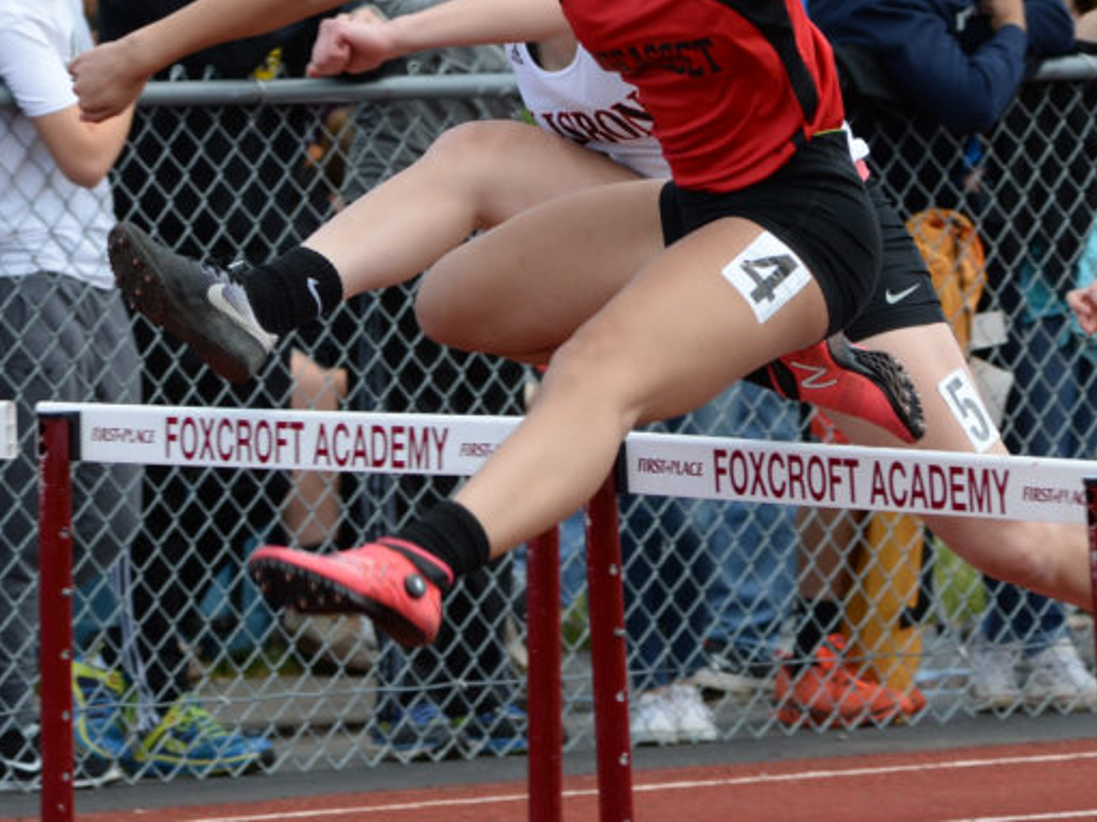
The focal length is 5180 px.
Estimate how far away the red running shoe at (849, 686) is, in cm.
1332.0
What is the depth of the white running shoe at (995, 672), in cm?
1350.0
